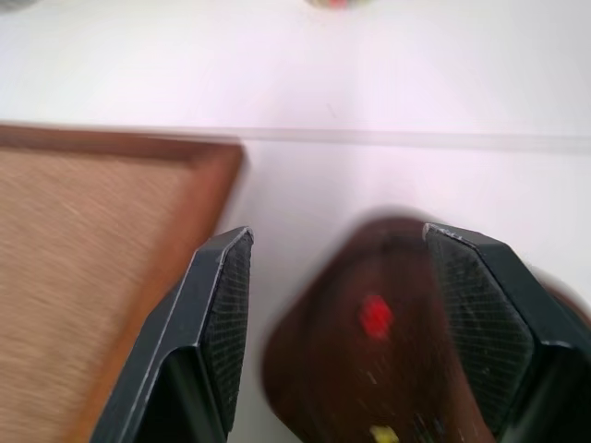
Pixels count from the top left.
Measure the straight-line distance from the surface at (475, 342) to the surface at (204, 405). Give it in centimeters.
roughly 5.4cm
Measure the straight-line distance from the surface at (458, 329) to the surface at (107, 202). Give it in centimeters.
roughly 15.5cm
Measure the straight-line distance from the surface at (51, 276) to the surface at (207, 188). Give it in centimeters.
roughly 7.4cm
Quick one: the surface at (458, 329) nearer the lens than the surface at (107, 202)? Reply YES or NO.
YES
